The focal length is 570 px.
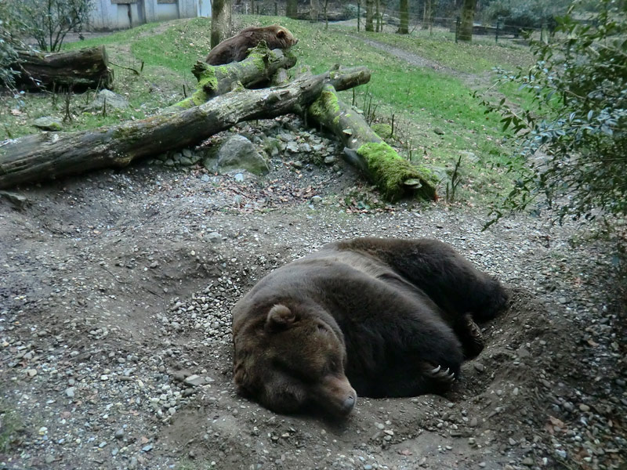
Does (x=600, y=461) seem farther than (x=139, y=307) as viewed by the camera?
No

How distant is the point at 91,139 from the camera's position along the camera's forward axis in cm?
845

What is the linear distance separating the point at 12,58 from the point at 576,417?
7811 mm

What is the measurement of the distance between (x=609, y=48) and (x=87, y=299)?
5.17 meters

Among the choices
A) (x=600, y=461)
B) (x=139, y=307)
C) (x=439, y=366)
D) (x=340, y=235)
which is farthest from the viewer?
(x=340, y=235)

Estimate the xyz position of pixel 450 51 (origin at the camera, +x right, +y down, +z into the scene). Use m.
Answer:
(6.65, -8.93, 27.50)

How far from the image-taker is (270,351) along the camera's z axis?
4281mm

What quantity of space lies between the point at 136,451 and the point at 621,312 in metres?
4.38

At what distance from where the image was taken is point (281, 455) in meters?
3.93

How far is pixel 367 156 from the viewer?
9375mm

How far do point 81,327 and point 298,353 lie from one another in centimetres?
235

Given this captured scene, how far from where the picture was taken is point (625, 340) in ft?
16.3

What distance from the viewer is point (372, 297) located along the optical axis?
505 centimetres

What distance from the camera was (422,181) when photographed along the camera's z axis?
880 centimetres

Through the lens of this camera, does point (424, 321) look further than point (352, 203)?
No

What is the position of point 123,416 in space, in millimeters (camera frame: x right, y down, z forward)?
(-1481, 1414, 4410)

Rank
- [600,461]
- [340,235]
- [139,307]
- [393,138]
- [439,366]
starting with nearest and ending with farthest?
[600,461] → [439,366] → [139,307] → [340,235] → [393,138]

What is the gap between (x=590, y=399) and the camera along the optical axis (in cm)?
455

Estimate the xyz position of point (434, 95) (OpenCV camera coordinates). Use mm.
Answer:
(3758, -4341, 17562)

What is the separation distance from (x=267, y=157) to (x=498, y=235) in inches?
179

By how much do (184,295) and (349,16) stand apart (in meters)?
37.6

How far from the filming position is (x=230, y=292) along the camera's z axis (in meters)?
6.64

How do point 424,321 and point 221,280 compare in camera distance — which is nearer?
point 424,321
